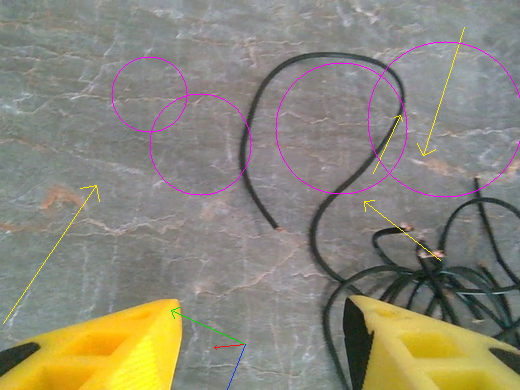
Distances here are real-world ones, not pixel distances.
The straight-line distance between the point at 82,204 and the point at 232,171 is 7.9 cm.
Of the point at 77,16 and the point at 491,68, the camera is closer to the point at 77,16.
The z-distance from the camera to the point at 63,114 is 16.3 cm.
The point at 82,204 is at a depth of 15.6 cm.
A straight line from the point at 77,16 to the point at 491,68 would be 31.8 cm long.
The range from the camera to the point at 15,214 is 14.7 cm.
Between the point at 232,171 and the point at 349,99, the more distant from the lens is the point at 349,99.
